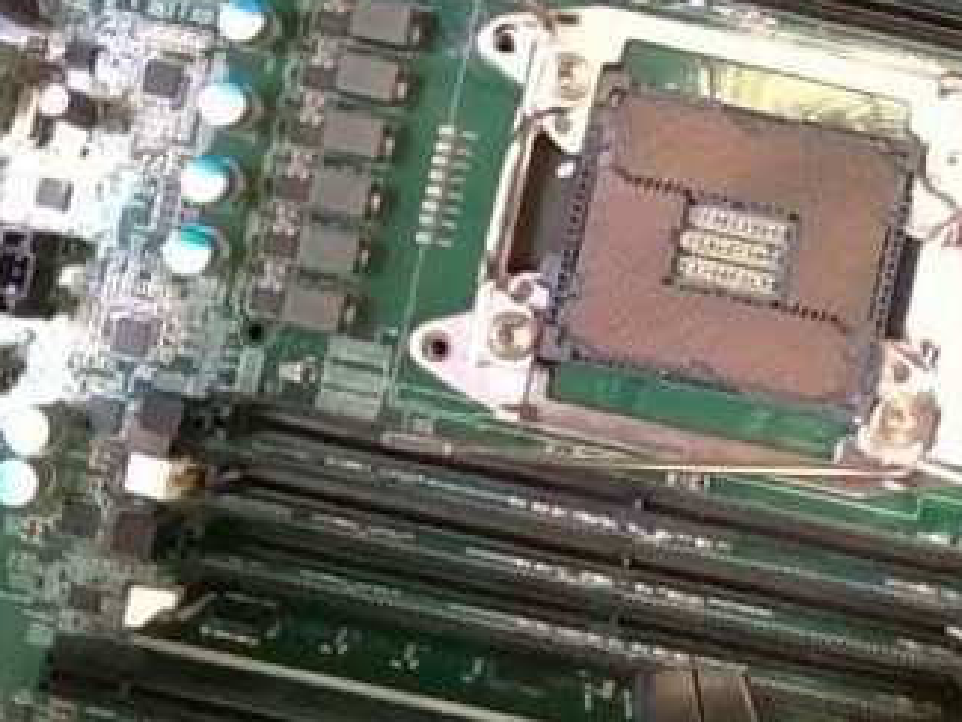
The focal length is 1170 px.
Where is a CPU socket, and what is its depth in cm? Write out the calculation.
Position in the image: (731, 251)
Edges: (573, 215), (891, 275)
Span in pixels = √((891 − 573)² + (275 − 215)²) = 324 px
True span ≈ 5.8 cm
Distance from the camera = focal length × true span ÷ span in pixels = 1170 × 5.8 ÷ 324 = 20.9 cm
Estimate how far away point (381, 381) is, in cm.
20.9
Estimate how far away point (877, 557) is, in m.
0.205
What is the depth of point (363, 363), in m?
0.209
